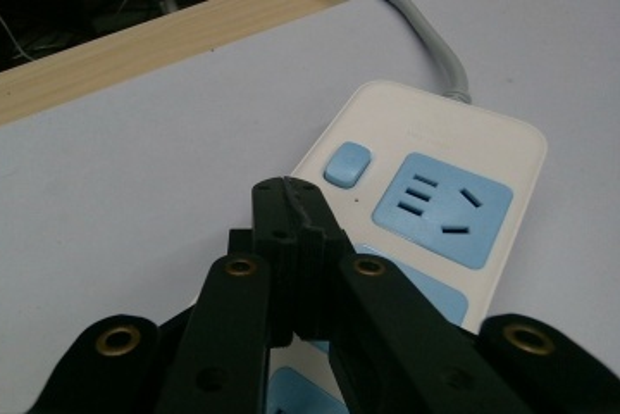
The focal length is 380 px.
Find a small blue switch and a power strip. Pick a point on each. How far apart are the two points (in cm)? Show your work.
Small blue switch: pixel (348, 161), depth ≈ 12.9 cm
Power strip: pixel (422, 164), depth ≈ 12.6 cm
Offset in the image plane ≈ 2.5 cm
Depth offset = 12.9 - 12.6 = 0.3 cm
Total distance = sqrt(offset in the image plane^2 + depth offset^2) = sqrt(2.5^2 + 0.3^2) = 2.5 cm
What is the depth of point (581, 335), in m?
0.118
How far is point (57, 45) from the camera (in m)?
1.427
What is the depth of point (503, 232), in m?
0.110
